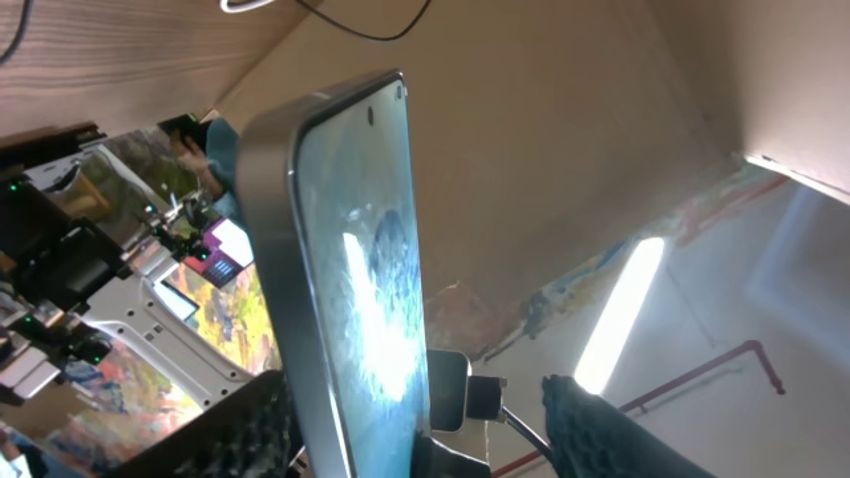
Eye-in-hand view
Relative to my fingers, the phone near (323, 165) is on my left.
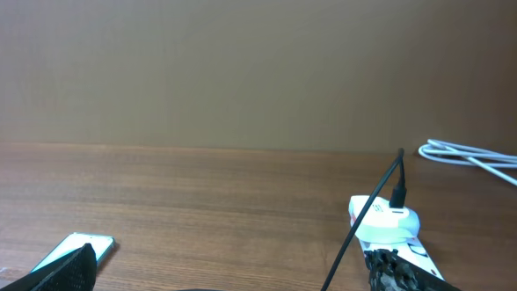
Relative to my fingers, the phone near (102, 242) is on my left.
